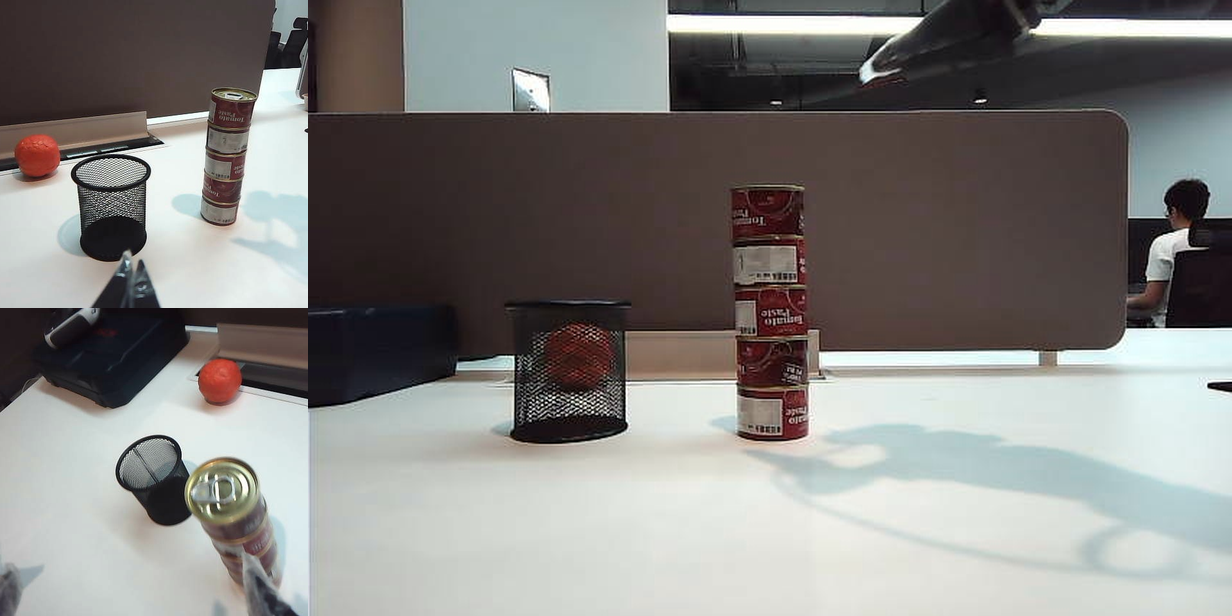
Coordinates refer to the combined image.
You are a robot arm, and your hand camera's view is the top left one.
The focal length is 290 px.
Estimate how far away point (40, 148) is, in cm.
48.6
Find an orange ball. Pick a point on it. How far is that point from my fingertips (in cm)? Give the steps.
Where the fingertips would meet: pixel (131, 271), depth ~ 9.5 cm
Orange ball: pixel (37, 155), depth ~ 48.2 cm
Forward = object depth - fingertip depth = 48.2 - 9.5 = 38.7 cm
Right of the fingertips ~ -19.3 cm
Down from the fingertips ~ -3.6 cm
Distance = sqrt(forward**2 + right**2 + down**2) = sqrt(38.7**2 + (-19.3)**2 + (-3.6)**2) = 43.4 cm
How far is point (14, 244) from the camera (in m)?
0.36
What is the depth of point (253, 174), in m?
0.55
